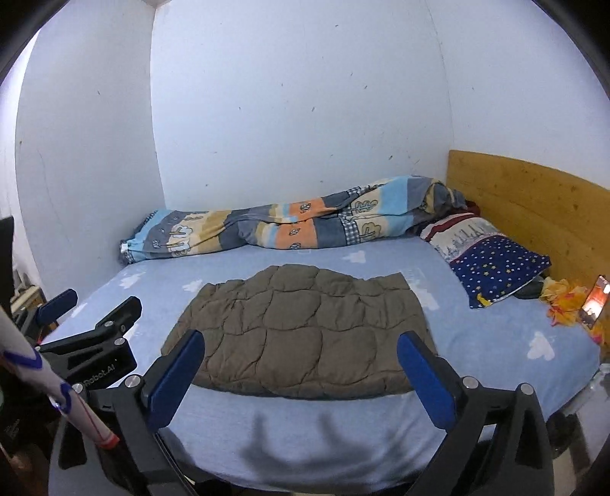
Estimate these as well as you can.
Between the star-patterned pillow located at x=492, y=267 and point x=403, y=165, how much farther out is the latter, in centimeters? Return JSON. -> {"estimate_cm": 70.4}
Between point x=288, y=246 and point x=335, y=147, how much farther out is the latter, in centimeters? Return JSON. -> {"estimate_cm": 28.3}
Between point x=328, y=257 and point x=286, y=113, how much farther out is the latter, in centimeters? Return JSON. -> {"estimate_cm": 27.8}
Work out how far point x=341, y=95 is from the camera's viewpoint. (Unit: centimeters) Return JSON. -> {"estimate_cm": 109.0}
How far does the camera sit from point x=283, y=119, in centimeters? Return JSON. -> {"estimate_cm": 118.1}
